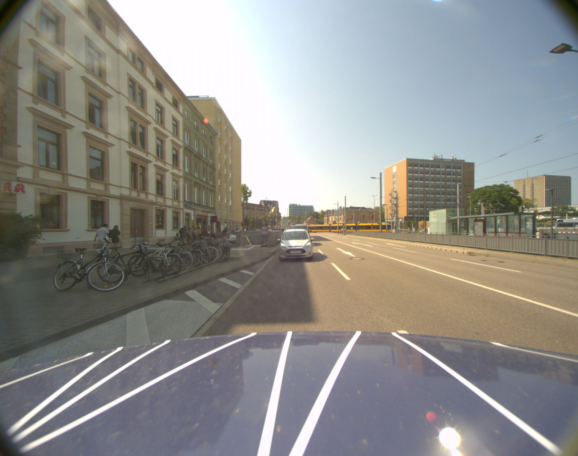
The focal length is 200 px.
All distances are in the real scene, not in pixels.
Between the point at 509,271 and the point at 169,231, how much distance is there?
24.8 metres

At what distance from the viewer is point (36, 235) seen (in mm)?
9398

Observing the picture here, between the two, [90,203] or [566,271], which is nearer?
[566,271]

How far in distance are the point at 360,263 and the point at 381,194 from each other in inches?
844

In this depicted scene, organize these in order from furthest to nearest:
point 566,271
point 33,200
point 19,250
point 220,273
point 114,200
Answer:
point 114,200 → point 33,200 → point 19,250 → point 566,271 → point 220,273

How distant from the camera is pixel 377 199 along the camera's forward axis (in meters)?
29.6

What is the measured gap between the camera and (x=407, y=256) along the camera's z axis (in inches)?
453

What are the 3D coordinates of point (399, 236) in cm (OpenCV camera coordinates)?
(1195, 64, 2218)

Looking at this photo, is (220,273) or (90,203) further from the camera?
(90,203)

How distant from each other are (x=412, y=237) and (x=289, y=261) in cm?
1511

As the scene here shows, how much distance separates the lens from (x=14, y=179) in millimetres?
9451

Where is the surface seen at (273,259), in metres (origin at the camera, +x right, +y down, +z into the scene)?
(-0.94, 1.67, 11.38)

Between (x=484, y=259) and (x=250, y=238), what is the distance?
17157 mm

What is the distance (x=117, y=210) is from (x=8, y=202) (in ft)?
19.0

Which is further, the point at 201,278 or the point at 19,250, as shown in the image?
the point at 19,250

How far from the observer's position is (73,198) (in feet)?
39.6

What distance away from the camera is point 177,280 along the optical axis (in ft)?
20.1

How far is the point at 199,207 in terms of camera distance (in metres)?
27.2

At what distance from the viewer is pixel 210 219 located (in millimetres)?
31178

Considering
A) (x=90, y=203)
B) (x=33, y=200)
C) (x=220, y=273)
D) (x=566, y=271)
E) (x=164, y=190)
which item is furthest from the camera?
(x=164, y=190)

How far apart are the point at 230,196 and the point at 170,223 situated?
19821mm

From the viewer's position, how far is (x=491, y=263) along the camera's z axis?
945 cm

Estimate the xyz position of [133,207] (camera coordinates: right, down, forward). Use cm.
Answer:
(-1253, -182, 1620)
